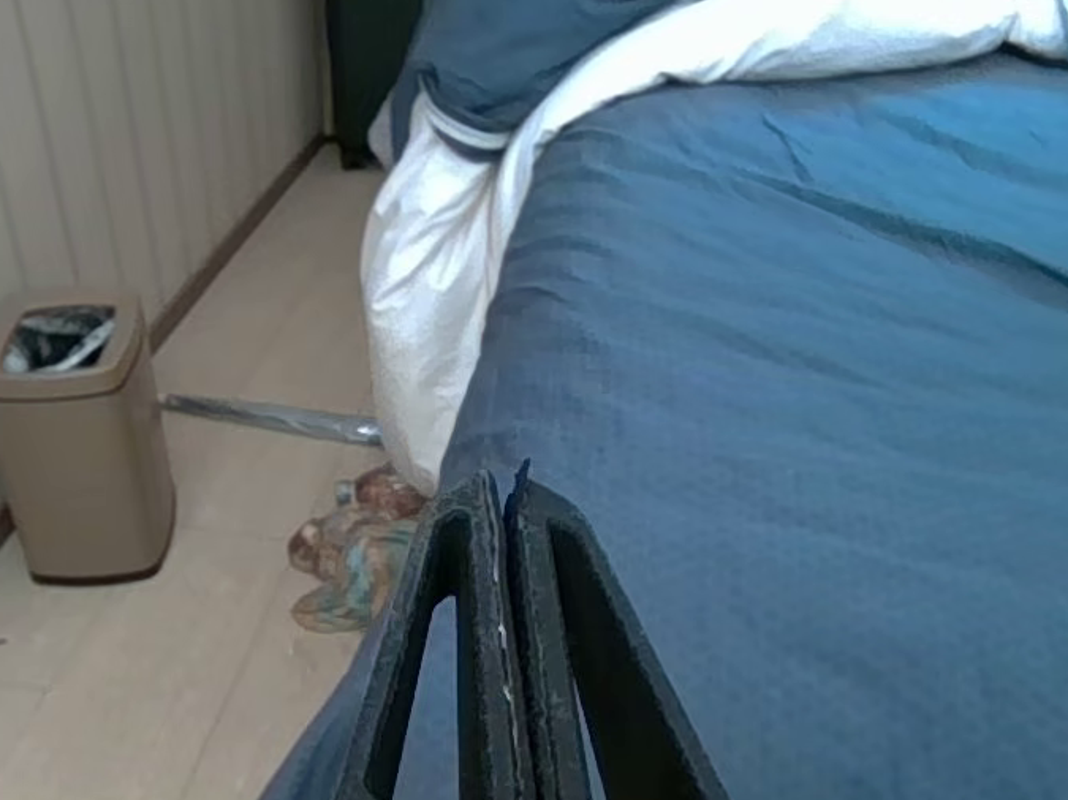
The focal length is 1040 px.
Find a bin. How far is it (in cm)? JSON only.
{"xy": [73, 419], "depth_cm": 96.6}
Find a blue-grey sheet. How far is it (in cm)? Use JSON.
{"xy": [946, 332], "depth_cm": 50.8}
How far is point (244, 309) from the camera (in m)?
1.504
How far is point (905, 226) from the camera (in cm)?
59.6
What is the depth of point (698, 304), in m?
0.524
